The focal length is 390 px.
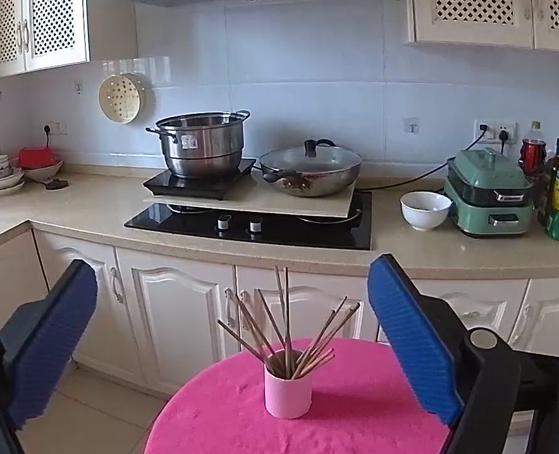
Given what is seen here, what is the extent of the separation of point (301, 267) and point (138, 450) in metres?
0.931

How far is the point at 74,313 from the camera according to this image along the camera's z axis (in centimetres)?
9.7

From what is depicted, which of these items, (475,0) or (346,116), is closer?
(475,0)

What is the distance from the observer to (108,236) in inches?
43.62

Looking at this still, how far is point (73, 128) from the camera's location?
1.654m

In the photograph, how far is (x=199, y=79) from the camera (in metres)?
1.424

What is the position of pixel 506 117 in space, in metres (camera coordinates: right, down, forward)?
(0.841, -0.352, 1.210)

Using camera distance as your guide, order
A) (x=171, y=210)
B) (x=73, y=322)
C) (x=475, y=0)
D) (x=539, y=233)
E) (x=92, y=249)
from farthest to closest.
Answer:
(x=171, y=210)
(x=92, y=249)
(x=539, y=233)
(x=475, y=0)
(x=73, y=322)

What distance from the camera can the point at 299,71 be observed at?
1.324 metres

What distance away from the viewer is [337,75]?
4.268 ft

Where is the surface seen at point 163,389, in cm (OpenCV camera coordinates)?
(-42.6, 65.1, 138.4)

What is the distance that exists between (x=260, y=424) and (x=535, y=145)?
3.748 ft

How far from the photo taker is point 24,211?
4.108 ft

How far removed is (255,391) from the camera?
68.3cm

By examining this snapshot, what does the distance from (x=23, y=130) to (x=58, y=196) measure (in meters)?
0.574

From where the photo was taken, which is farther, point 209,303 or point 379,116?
point 379,116

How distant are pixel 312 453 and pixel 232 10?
4.572 ft
